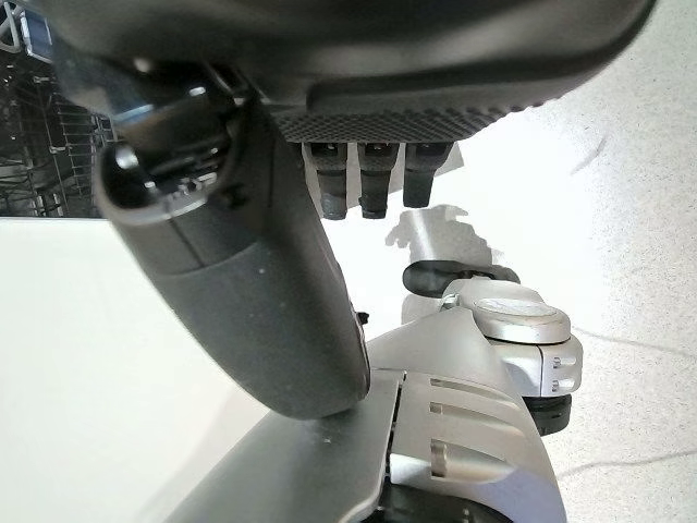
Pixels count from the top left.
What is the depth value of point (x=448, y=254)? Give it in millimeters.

Approx. 622 mm.

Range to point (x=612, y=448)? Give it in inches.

Approx. 23.3 in.

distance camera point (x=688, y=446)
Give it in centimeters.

Approx. 55.1 cm.

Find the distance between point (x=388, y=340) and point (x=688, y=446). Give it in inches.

Approx. 28.3 in.

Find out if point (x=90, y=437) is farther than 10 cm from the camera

Yes.

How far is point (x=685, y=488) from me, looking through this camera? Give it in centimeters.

Approx. 55.9 cm.

